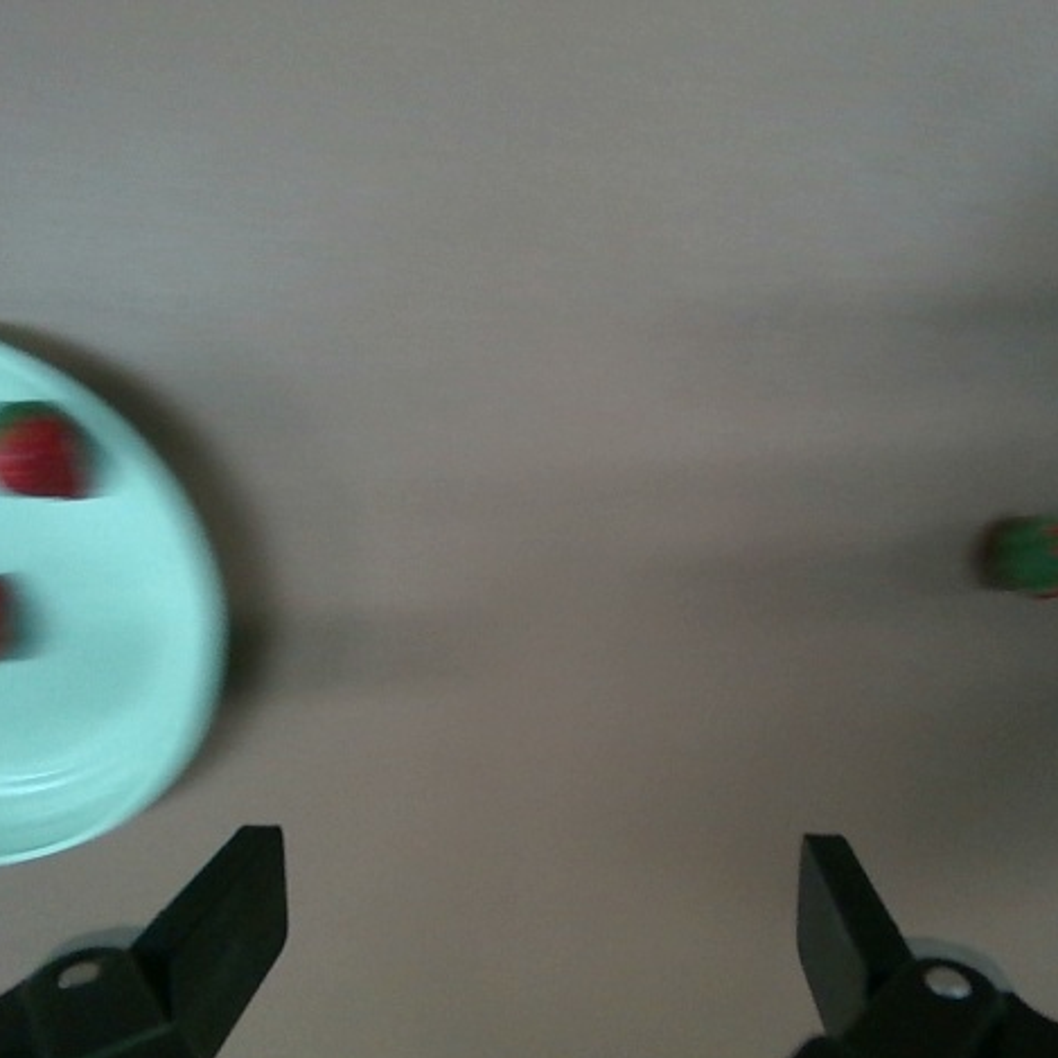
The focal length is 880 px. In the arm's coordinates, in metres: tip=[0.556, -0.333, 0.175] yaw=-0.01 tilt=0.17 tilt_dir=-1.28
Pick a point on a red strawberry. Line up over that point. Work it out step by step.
Red strawberry: at (32, 452)
Where the gripper would land: (547, 600)
Offset right in the picture ≈ -0.166 m
Offset up in the picture ≈ 0.066 m
Picture right, in the arm's axes = (cos(yaw), sin(yaw)) = (cos(-0.01), sin(-0.01)) = (1.000, -0.010)
Picture up, in the arm's axes = (-sin(yaw), cos(yaw)) = (0.010, 1.000)
Move = offset right × picture right + offset up × picture up = -0.166 × (1.000, -0.010) + 0.066 × (0.010, 1.000) = (-0.165, 0.068) m
Target = tip + move = (0.556, -0.333) + (-0.165, 0.068) = (0.391, -0.265) m
Distance to move = √((-0.165)² + 0.068²) = 0.178 m
Lined up to begin with (within 0.02 m)? 0.178 ≥ 0.02, so no
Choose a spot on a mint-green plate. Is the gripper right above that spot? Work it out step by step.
Mint-green plate: at (12, 761)
Where the gripper would land: (547, 600)
Offset right in the picture ≈ -0.210 m
Offset up in the picture ≈ -0.057 m
Picture right, in the arm's axes = (cos(yaw), sin(yaw)) = (cos(-0.01), sin(-0.01)) = (1.000, -0.010)
Picture up, in the arm's axes = (-sin(yaw), cos(yaw)) = (0.010, 1.000)
Move = offset right × picture right + offset up × picture up = -0.210 × (1.000, -0.010) + (-0.057) × (0.010, 1.000) = (-0.211, -0.055) m
Target = tip + move = (0.556, -0.333) + (-0.211, -0.055) = (0.345, -0.388) m
Distance to move = √((-0.211)² + (-0.055)²) = 0.218 m
Lined up (within 0.02 m)? 0.218 ≥ 0.02, so no
